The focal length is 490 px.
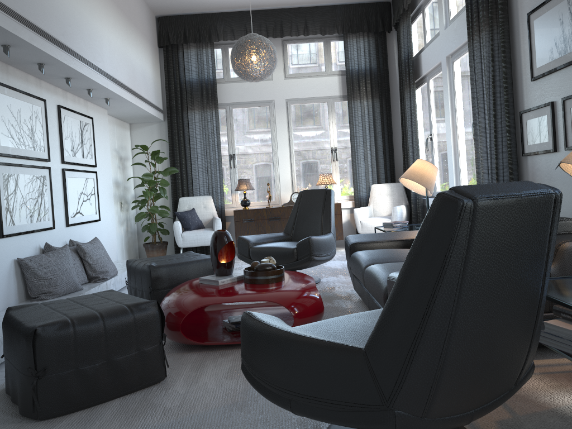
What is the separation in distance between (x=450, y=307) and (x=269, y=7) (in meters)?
6.27

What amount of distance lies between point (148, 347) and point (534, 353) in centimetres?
155

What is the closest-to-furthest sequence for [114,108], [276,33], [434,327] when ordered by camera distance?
[434,327] → [114,108] → [276,33]

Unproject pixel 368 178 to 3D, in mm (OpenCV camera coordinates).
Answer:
(1125, -221, 6758)

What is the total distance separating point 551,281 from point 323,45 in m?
5.52

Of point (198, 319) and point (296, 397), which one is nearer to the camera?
point (296, 397)

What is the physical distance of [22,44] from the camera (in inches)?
126

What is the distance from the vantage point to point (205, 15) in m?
6.69

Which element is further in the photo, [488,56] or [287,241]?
[287,241]

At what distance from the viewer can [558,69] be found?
3.07m

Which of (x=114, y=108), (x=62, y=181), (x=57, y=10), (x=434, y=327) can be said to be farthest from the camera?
(x=114, y=108)

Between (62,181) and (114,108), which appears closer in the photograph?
(62,181)

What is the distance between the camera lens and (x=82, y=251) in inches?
165

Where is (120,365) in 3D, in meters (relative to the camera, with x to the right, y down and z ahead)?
(-0.70, 0.72, 2.10)

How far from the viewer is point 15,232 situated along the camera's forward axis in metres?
3.56

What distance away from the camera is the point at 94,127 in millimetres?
5254

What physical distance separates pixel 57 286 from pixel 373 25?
16.9ft

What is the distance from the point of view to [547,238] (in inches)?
47.7

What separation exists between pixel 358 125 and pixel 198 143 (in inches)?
87.0

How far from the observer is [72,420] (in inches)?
75.2

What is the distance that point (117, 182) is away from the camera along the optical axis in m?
6.18

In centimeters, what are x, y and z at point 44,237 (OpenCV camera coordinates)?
(-195, 34, 401)

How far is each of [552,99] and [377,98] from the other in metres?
3.68
